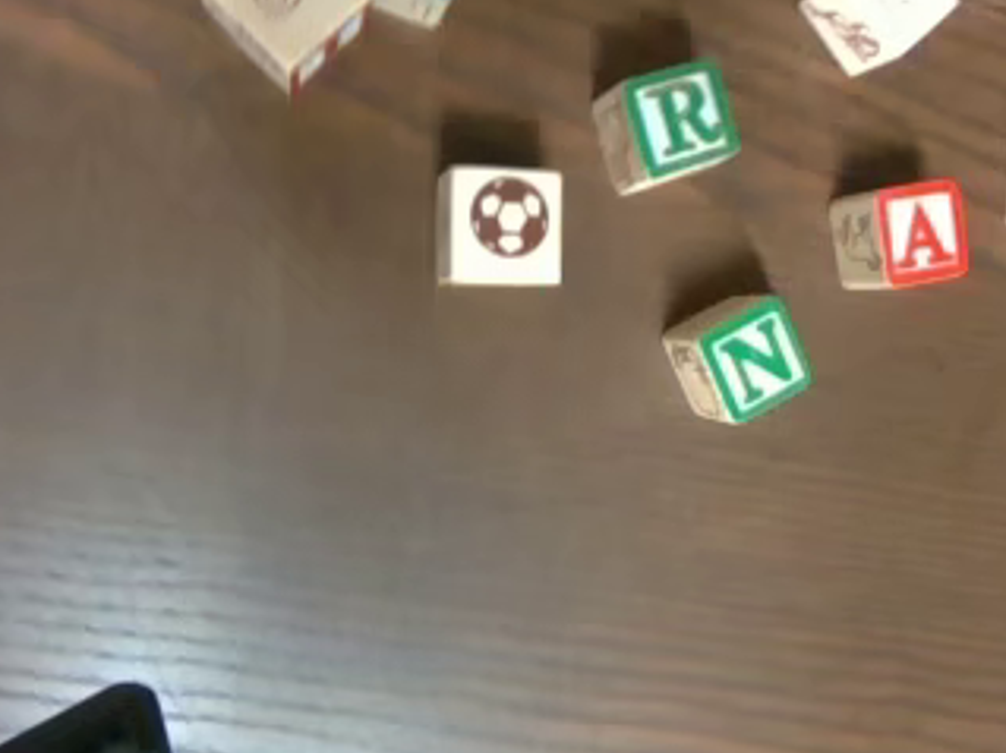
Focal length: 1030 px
> Scanning the photo from the right edge inward, does the soccer-ball block @ (496,200) show up later than the cube @ (736,348)?
yes
> Which side of the soccer-ball block @ (496,200) is the midpoint between the cube @ (736,348) and the soccer-ball block @ (496,200), right or left?
right
